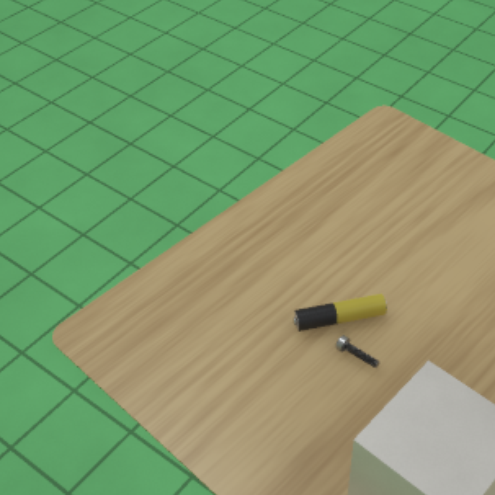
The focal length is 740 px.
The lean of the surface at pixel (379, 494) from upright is 0°.
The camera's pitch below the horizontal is 46°.
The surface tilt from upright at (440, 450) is 90°.
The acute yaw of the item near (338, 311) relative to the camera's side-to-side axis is 11°.
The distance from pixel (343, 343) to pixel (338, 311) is 0.017 metres.
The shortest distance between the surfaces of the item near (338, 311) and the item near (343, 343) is 0.009 metres.
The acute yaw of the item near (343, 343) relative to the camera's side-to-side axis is 41°.
